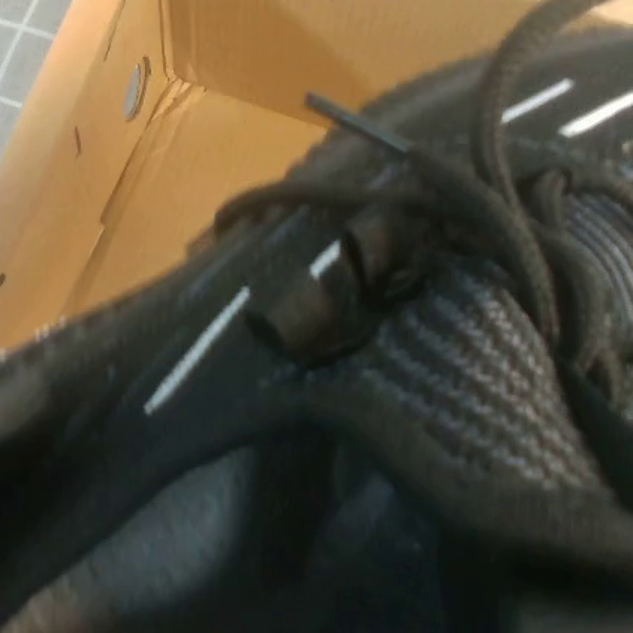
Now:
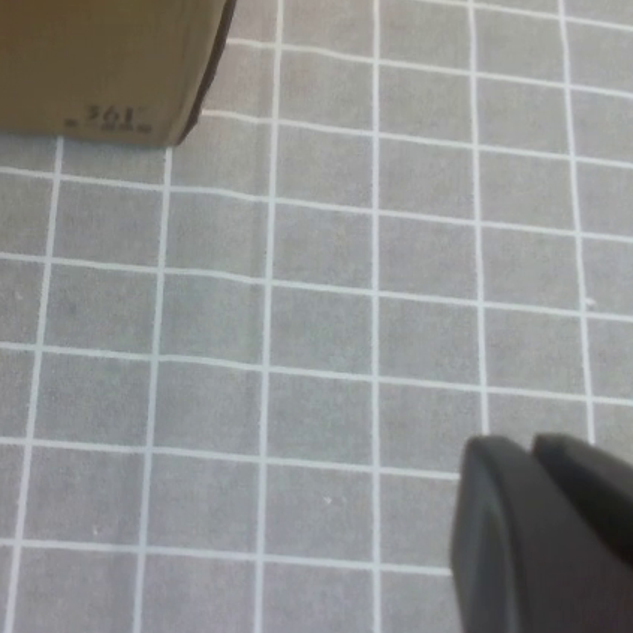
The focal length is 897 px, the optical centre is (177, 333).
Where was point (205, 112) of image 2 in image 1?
out of view
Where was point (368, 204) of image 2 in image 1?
out of view
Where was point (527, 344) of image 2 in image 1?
out of view
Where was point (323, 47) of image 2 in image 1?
out of view
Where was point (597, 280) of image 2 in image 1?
out of view
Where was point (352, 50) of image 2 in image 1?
out of view
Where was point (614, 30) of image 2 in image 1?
out of view
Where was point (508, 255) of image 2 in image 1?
out of view
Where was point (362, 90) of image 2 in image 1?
out of view
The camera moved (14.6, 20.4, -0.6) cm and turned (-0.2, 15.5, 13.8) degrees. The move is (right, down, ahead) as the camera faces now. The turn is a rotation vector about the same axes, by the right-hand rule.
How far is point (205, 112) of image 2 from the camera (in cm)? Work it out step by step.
In image 1: out of view, so can't triangulate
Estimated depth ≈ 41.2 cm
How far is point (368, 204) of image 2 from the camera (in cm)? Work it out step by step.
In image 1: out of view, so can't triangulate
Estimated depth ≈ 41.0 cm
